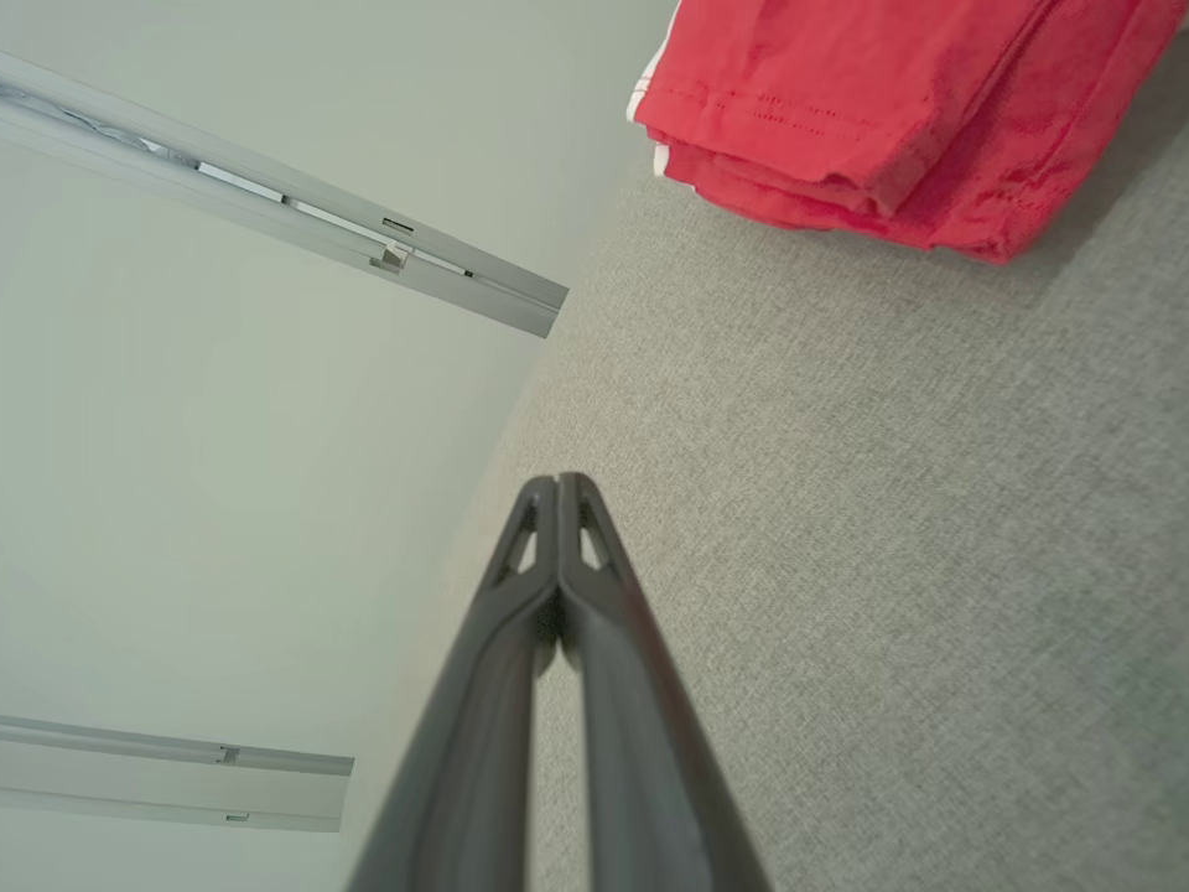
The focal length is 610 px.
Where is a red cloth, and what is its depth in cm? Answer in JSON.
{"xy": [903, 122], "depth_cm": 14.3}
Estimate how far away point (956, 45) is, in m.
0.134
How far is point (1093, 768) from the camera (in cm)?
11.8
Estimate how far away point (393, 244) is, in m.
0.676
